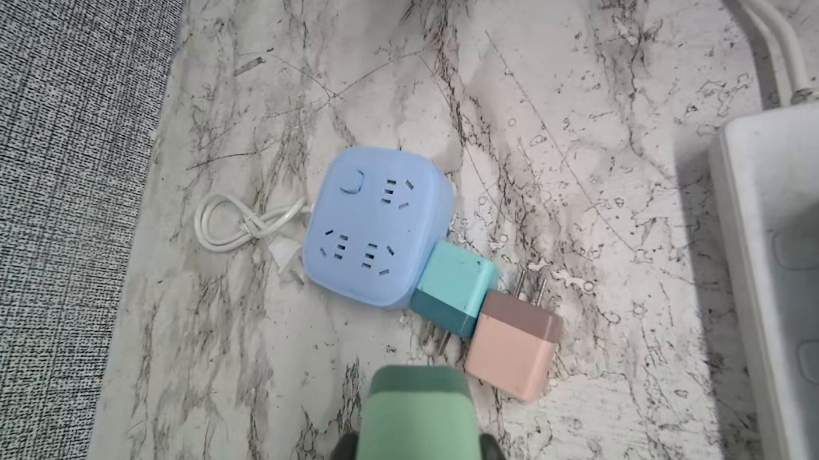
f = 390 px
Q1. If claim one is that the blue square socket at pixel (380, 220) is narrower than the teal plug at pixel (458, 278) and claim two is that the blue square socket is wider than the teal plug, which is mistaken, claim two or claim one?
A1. Claim one

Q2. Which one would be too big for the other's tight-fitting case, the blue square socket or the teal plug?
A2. The blue square socket

